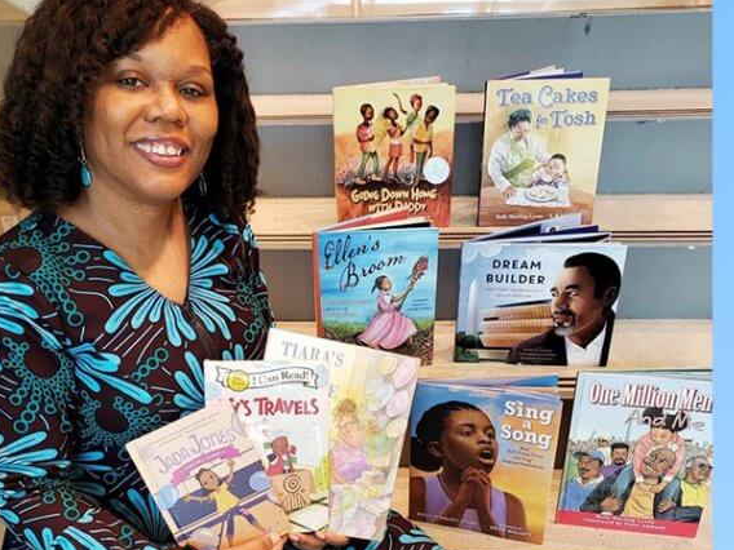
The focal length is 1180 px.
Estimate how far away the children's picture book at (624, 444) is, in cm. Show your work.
Edge pixels: (634, 372), (634, 532)
Real size ≈ 27.1 cm
Size in the image = 532 - 372 = 160 px
Depth = focal length * real size / size in the image = 1180 * 27.1 / 160 = 199.9 cm
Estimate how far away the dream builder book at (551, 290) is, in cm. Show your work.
Edge pixels: (459, 290), (622, 290)
Real size ≈ 29.1 cm
Size in the image = 622 - 459 = 163 px
Depth = focal length * real size / size in the image = 1180 * 29.1 / 163 = 210.7 cm
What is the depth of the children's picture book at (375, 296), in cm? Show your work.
Edge pixels: (397, 210), (397, 353)
Real size ≈ 24.5 cm
Size in the image = 353 - 210 = 143 px
Depth = focal length * real size / size in the image = 1180 * 24.5 / 143 = 202.2 cm
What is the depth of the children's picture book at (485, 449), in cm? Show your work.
Edge pixels: (518, 377), (518, 540)
Real size ≈ 27.2 cm
Size in the image = 540 - 377 = 163 px
Depth = focal length * real size / size in the image = 1180 * 27.2 / 163 = 196.9 cm
